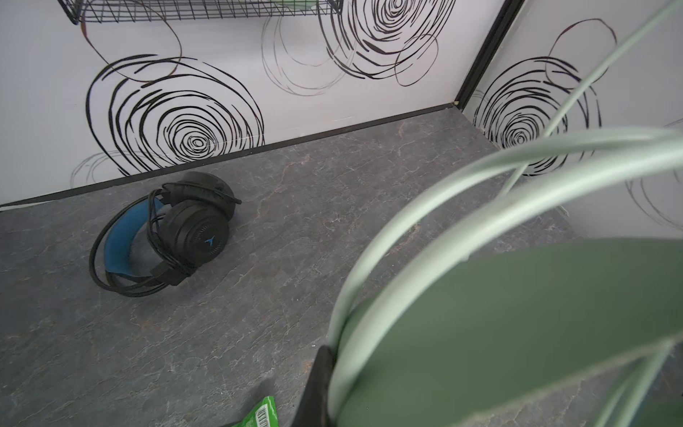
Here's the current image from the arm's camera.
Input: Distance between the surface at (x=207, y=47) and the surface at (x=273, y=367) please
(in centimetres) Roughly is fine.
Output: 51 centimetres
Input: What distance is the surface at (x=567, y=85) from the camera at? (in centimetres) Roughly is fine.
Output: 55 centimetres
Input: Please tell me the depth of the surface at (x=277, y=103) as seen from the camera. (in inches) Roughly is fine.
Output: 22 inches
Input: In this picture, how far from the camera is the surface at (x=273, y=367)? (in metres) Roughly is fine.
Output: 0.35 metres
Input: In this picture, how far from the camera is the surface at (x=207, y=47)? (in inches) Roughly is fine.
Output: 17 inches
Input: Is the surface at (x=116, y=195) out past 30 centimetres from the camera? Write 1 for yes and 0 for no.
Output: 1
